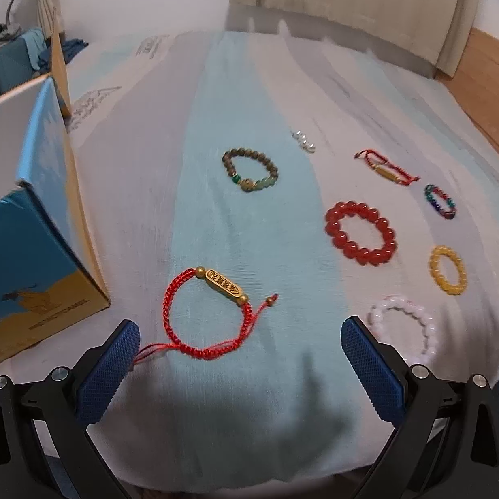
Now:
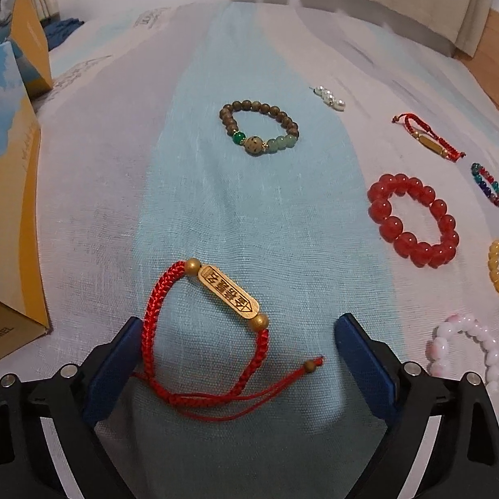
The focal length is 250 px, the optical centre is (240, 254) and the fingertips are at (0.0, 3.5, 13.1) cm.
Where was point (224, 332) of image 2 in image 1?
[223, 305]
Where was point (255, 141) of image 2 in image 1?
[247, 182]
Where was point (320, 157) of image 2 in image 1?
[293, 191]
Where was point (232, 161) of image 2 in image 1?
[232, 195]
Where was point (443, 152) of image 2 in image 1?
[396, 179]
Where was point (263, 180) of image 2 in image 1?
[253, 208]
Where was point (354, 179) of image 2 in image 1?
[316, 206]
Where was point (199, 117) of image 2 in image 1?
[206, 159]
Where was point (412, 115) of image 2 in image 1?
[371, 150]
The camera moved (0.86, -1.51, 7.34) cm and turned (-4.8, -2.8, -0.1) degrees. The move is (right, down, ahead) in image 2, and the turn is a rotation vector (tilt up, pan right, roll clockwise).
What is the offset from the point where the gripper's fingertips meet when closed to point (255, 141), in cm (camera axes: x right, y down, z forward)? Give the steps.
In image 1: (247, 182)
Lens distortion: too large to triangulate
Estimated depth: about 14.8 cm
Right of the camera: about 1.0 cm
Down from the camera: about -7.2 cm
Offset = (right, down, depth) - fingertips = (1.0, -7.2, 14.8) - (0.0, 3.5, 13.1) = (1.0, -10.7, 1.7) cm
Between the fingers? no
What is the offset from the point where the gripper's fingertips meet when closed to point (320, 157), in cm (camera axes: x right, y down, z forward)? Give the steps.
In image 1: (293, 191)
Lens distortion: too large to triangulate
Estimated depth: about 15.5 cm
Right of the camera: about 5.5 cm
Down from the camera: about -6.6 cm
Offset = (right, down, depth) - fingertips = (5.5, -6.6, 15.5) - (0.0, 3.5, 13.1) = (5.5, -10.1, 2.4) cm
Between the fingers? no
